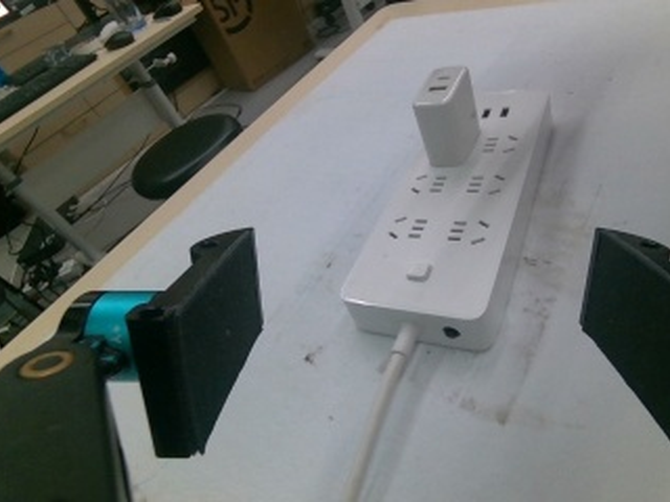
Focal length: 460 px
> If detections are sorted by top-left-origin y in ascending order, which comes first, the small white charger block located at x=444, y=105 or the power strip?
the small white charger block
> If the small white charger block located at x=444, y=105 were pushed sideways toward the image's middle, would it go right or left?
left
> If a level laser beam moves upward across the image from its bottom, which of the power strip or the small white charger block located at x=444, y=105 does it cross first?
the power strip
> Hit the small white charger block located at x=444, y=105 from its right side, as seen in the image: would it move toward the picture's middle?
yes
